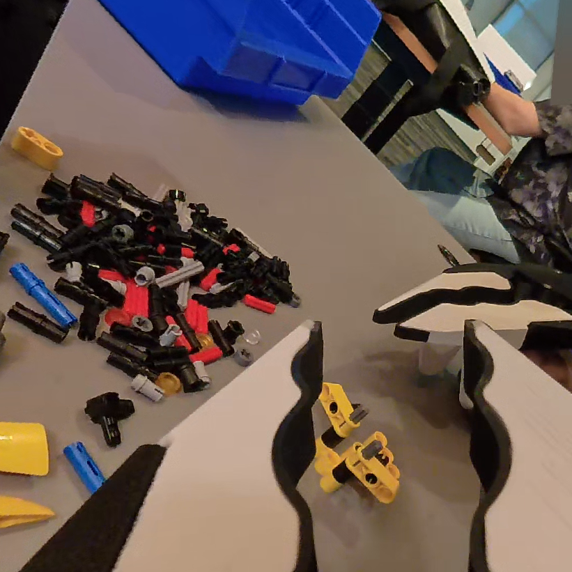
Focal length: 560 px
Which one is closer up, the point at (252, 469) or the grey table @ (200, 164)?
point at (252, 469)
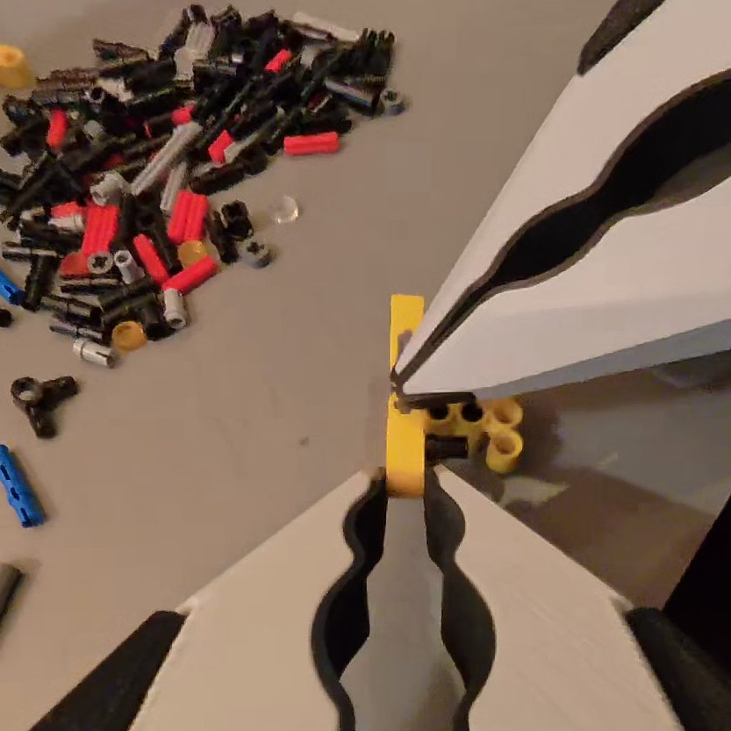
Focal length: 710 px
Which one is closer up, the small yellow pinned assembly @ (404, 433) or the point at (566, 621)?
point at (566, 621)
